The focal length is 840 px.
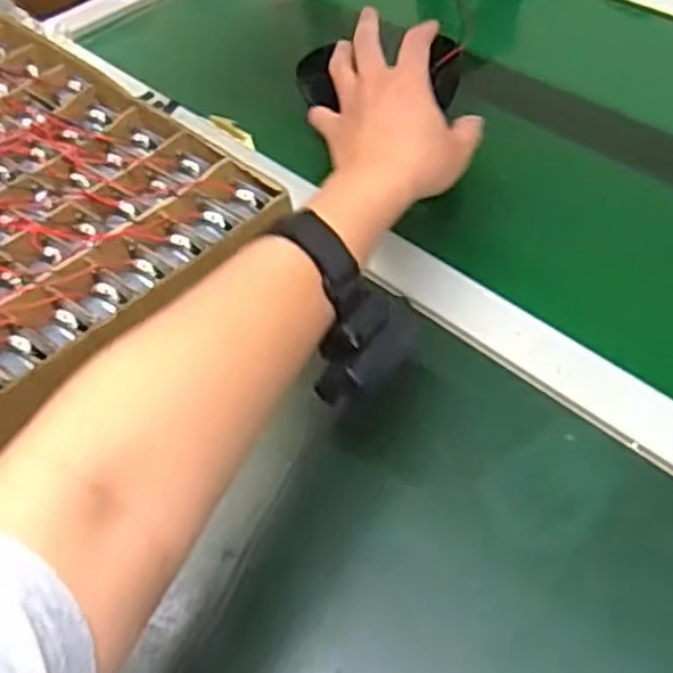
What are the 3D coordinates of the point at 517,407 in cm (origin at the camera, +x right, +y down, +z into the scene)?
(11.0, 4.2, 50.3)

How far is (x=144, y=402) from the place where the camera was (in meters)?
0.364

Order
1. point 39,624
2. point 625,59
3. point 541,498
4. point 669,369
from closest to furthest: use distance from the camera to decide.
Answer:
1. point 39,624
2. point 541,498
3. point 669,369
4. point 625,59

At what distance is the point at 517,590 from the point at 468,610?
2.7 cm

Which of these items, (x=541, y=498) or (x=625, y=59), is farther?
(x=625, y=59)

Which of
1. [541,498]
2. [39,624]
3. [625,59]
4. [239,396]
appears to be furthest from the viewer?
[625,59]

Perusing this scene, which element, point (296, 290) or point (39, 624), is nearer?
point (39, 624)

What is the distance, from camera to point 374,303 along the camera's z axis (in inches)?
17.91

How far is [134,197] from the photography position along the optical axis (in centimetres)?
59.8

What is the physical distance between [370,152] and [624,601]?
28.6cm

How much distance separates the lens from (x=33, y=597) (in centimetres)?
28.5

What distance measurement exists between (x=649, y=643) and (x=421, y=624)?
111 millimetres

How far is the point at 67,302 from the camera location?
54.0 centimetres

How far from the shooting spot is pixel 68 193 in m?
0.609

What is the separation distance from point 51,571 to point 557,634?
0.244 m

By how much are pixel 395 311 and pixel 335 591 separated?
149 millimetres

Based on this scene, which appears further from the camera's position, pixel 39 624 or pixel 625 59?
pixel 625 59

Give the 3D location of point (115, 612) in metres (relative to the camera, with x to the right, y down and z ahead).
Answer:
(-0.079, 0.099, 0.326)

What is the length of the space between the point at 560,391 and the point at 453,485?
9.1cm

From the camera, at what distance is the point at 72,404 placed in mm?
355

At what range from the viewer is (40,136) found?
25.80 inches

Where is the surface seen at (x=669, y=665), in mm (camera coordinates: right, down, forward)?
(159, 155, 401)

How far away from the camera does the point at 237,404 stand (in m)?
0.388
